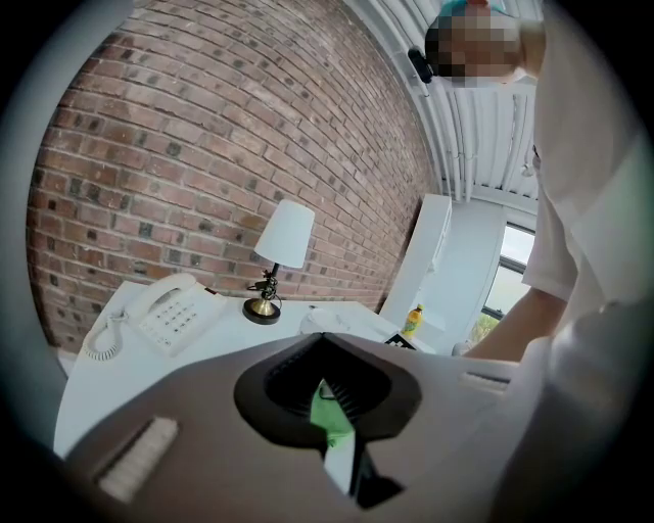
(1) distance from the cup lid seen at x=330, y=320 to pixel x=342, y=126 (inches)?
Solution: About 31.6 inches.
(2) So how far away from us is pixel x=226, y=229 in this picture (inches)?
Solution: About 17.5 inches.
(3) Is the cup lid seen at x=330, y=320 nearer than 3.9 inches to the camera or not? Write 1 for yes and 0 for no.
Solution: 0
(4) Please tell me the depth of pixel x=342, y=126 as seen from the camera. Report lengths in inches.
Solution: About 23.0 inches.
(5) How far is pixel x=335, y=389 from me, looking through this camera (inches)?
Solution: About 3.4 inches.
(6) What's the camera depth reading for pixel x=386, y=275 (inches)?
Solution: About 56.9 inches.
